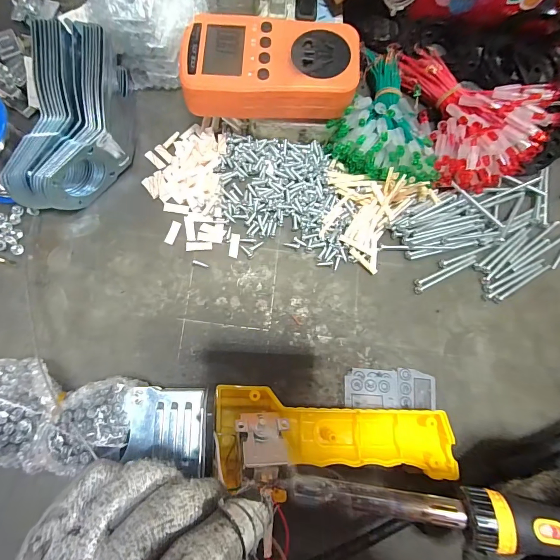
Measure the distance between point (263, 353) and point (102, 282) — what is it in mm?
141

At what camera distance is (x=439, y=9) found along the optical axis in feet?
1.015

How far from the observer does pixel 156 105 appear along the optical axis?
0.960 feet

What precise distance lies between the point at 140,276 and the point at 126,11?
0.194 m

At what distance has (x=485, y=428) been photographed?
0.263m

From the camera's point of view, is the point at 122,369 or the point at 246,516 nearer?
the point at 246,516

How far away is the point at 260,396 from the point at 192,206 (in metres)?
0.160

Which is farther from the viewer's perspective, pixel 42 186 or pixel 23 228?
pixel 23 228

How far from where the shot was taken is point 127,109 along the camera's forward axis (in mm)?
287

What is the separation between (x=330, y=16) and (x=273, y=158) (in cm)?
13.6

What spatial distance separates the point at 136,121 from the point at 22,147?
0.335 feet

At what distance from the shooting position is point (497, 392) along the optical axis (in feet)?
0.895

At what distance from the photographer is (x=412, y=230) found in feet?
0.920

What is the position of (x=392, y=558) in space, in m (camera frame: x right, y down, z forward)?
(0.075, 0.190, 0.238)

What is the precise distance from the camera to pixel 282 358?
260 millimetres

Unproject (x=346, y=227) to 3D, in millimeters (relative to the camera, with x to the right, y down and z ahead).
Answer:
(54, -44, 280)

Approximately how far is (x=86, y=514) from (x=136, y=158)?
0.255m

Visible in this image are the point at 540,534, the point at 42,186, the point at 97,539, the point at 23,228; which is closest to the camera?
the point at 97,539

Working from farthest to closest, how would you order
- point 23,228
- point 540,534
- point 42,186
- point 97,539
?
point 23,228 → point 42,186 → point 540,534 → point 97,539

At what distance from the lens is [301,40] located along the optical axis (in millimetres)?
241

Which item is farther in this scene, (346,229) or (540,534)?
(346,229)

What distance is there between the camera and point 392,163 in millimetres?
271

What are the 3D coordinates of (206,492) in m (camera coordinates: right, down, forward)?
(-0.033, 0.095, 0.147)
